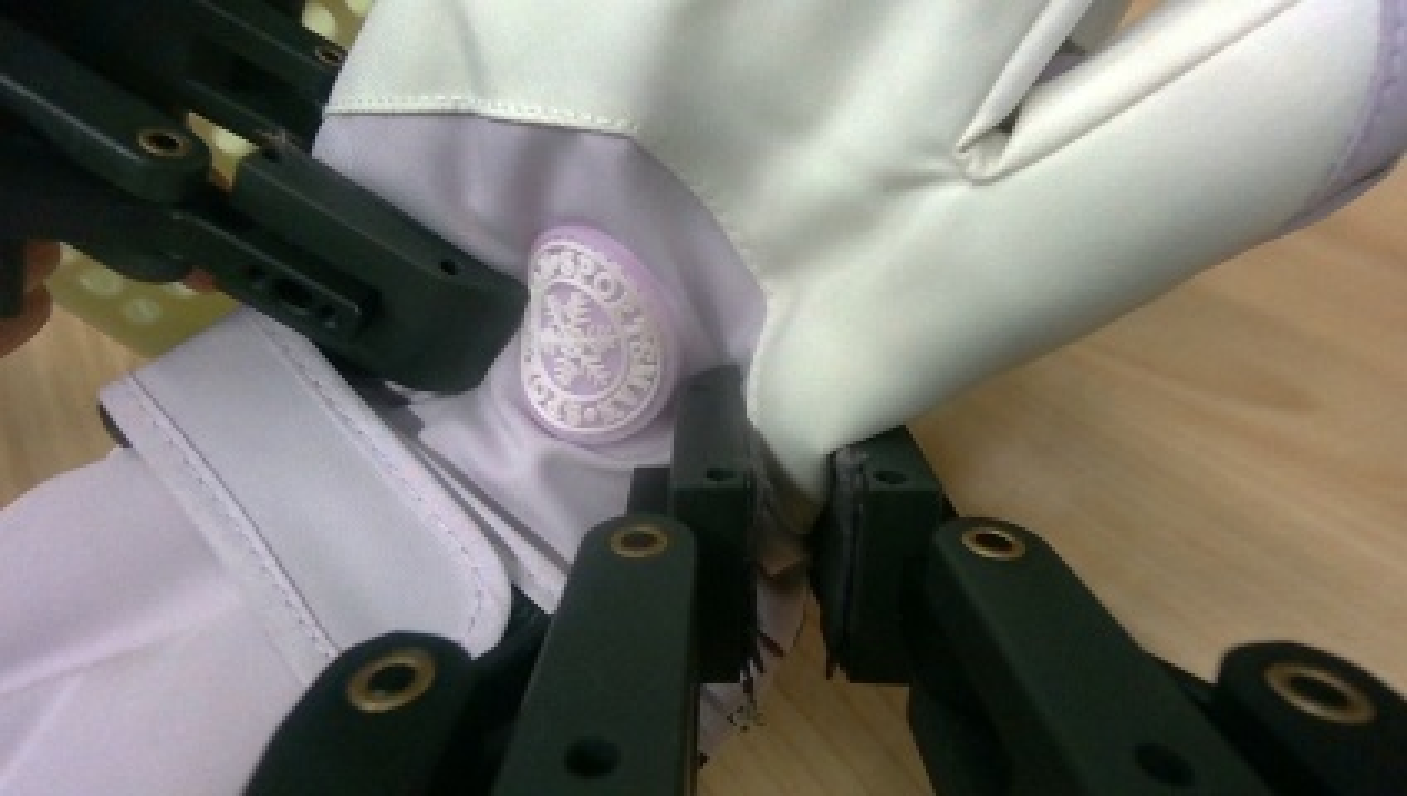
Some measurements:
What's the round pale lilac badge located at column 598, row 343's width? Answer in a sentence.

The round pale lilac badge located at column 598, row 343 measures 0.020 m across.

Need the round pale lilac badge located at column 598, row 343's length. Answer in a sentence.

End to end, the round pale lilac badge located at column 598, row 343 spans about 0.029 m.

